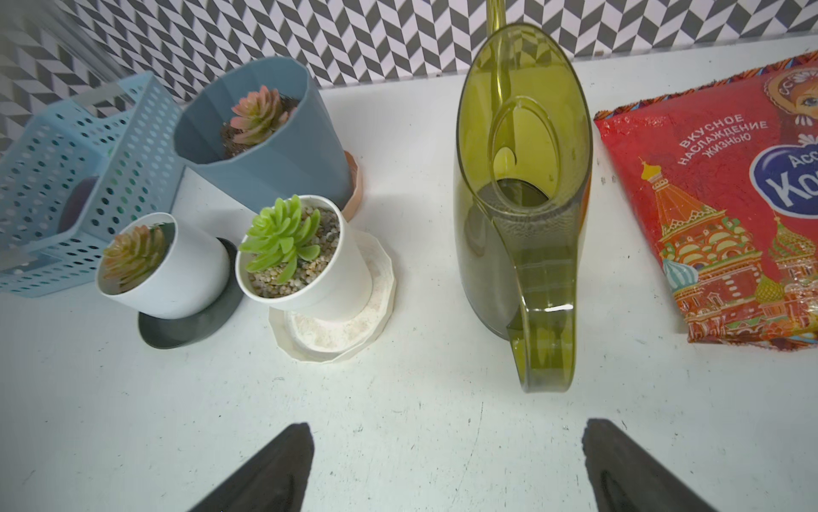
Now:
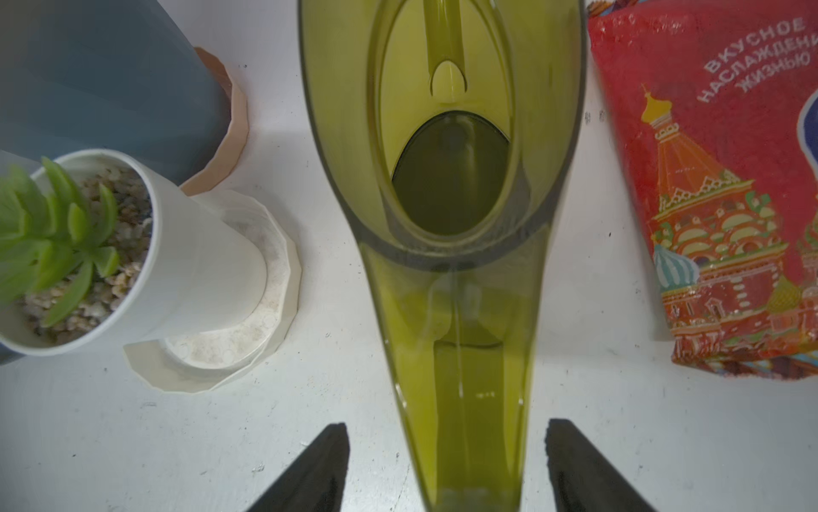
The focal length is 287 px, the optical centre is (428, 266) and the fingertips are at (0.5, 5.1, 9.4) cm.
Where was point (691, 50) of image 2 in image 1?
[669, 135]
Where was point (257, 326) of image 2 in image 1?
[363, 321]
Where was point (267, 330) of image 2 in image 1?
[370, 324]
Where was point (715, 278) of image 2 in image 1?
[711, 278]
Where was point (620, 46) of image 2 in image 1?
[621, 135]
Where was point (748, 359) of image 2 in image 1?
[751, 340]
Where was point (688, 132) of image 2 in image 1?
[675, 183]
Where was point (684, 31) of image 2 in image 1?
[663, 125]
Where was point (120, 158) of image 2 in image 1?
[322, 199]
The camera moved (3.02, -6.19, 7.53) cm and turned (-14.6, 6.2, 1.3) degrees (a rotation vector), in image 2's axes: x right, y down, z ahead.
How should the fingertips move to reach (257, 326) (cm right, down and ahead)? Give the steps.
Match in image 1: (363, 321)
Lens distortion: small
Corrected for the turn = (363, 321) rotated by (14.6, -6.2, -1.3) degrees = (331, 249)
Disparity in y = 249 - 326 = -77 px
Pixels from centre = 249 - 266 = -17 px
Depth = (focal length · move down - pixels from centre · move ahead) / disparity = (287 · (-6.19) - (-17) · 7.53) / (-77) = (-1776.53 - (-128.01)) / (-77) = -1648.52 / (-77) = 21.4 cm
Right of the camera ≈ -12.9 cm
Down from the camera ≈ 4.2 cm
From the fingertips = (right, down, depth) - fingertips = (-12.9, 4.2, 21.4) - (0.5, 5.1, 9.4) = (-13.4, -0.9, 12.0) cm
Would the fingertips close on that exact spot? no
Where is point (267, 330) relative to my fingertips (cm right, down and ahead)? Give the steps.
Match in image 1: (370, 324)
Lens distortion: small
Corrected for the turn = (370, 324) rotated by (14.6, -6.2, -1.3) degrees = (339, 252)
Disparity in y = 252 - 330 = -78 px
Pixels from centre = 252 - 266 = -14 px
Depth = (focal length · move down - pixels from centre · move ahead) / disparity = (287 · (-6.19) - (-14) · 7.53) / (-78) = (-1776.53 - (-105.42)) / (-78) = -1671.11 / (-78) = 21.4 cm
Right of the camera ≈ -12.1 cm
Down from the camera ≈ 4.5 cm
From the fingertips = (right, down, depth) - fingertips = (-12.1, 4.5, 21.4) - (0.5, 5.1, 9.4) = (-12.6, -0.6, 12.0) cm
Would the fingertips close on that exact spot? no
